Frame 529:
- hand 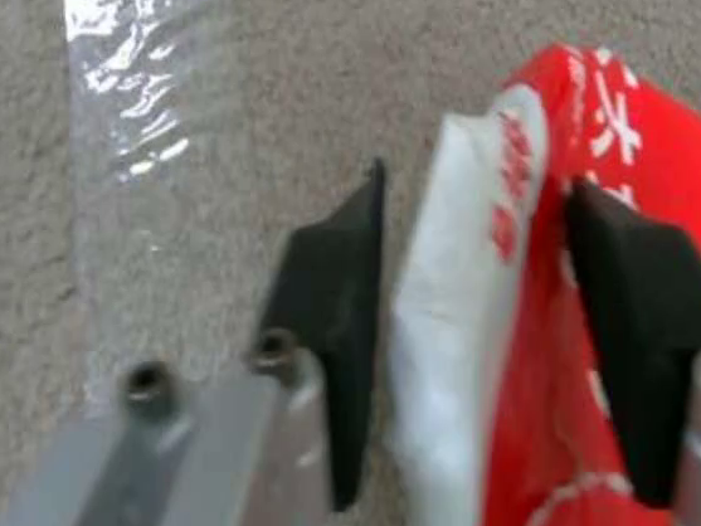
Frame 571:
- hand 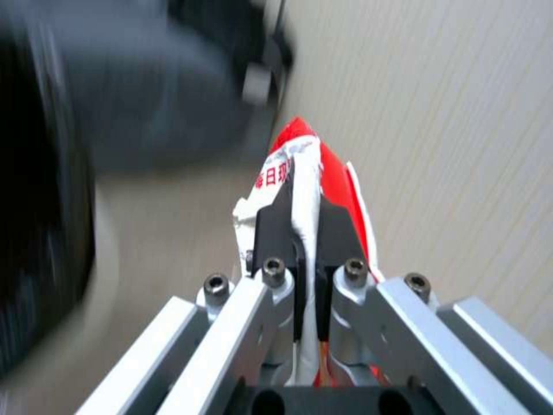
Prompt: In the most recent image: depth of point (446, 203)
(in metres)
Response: 0.684m

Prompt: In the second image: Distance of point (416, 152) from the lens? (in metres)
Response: 0.725m

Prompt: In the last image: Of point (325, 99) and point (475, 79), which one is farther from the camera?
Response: Point (325, 99)

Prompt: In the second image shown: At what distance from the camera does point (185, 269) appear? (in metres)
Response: 0.672m

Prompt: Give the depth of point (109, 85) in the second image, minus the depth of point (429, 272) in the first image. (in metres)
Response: 0.519m

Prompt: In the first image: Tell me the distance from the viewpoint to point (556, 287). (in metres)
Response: 0.128m

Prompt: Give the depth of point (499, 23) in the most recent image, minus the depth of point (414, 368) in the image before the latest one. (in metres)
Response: 0.456m

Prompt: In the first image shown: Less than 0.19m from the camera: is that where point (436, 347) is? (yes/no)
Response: Yes

